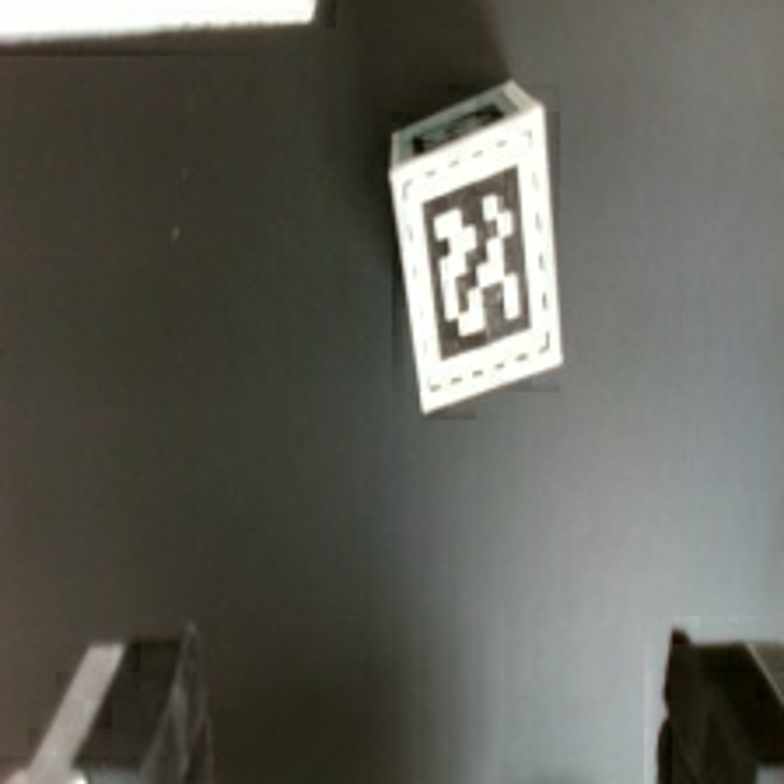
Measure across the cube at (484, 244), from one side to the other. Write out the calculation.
Actual size ≈ 3.0 cm
Opposite edges: (404, 255), (550, 236)
Size in the image = √((550 - 404)² + (255 - 236)²) = 147 px
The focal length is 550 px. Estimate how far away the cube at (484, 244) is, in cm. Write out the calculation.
Distance from the camera = focal length · actual size / size in the image = 550 · 3.0 / 147 = 11.2 cm
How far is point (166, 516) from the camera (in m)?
0.16
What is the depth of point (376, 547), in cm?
16.2
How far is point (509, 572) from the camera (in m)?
0.16
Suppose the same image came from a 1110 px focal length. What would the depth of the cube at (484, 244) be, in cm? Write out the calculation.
Distance from the camera = focal length · actual size / size in the image = 1110 · 3.0 / 147 = 22.7 cm
